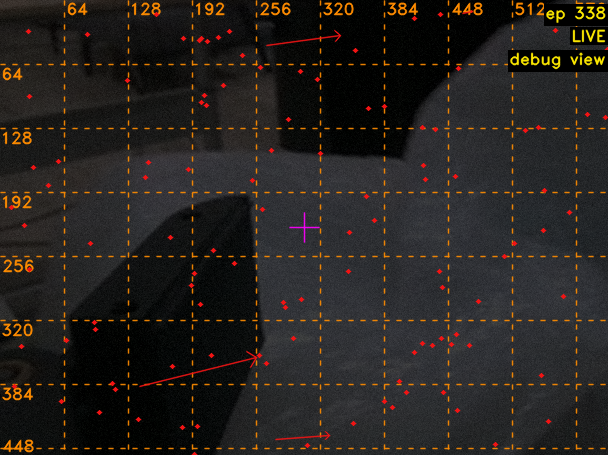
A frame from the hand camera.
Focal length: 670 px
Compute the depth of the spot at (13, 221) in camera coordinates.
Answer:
Around 2.26 m.
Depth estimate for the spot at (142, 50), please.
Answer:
Maybe 3.23 m.
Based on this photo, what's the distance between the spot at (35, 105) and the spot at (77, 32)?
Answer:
Somewhere around 0.75 m.
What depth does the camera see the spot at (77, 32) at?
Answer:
Looks like 3.89 m.
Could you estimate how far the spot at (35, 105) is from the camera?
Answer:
Roughly 3.33 m.
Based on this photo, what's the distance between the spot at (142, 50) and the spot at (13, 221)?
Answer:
Looks like 1.26 m.
